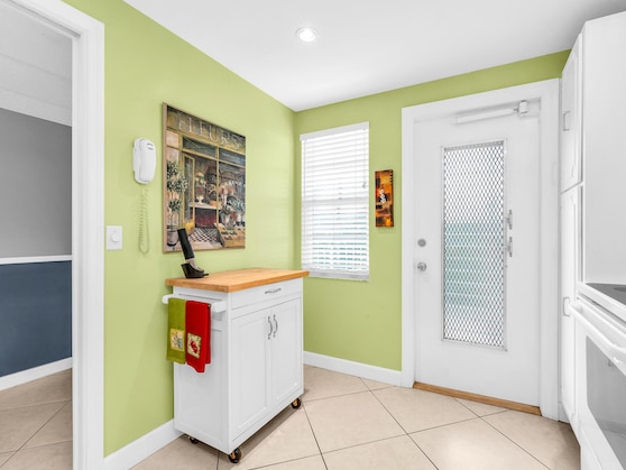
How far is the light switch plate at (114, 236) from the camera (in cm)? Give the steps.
Endpoints: (114, 225), (114, 250)
Physical span ≈ 12.8 cm
Apparent span = 250 − 225 = 25 px
Focal length ≈ 310 px
Distance = focal length × physical span / apparent span = 310 × 12.8 / 25 = 158.7 cm
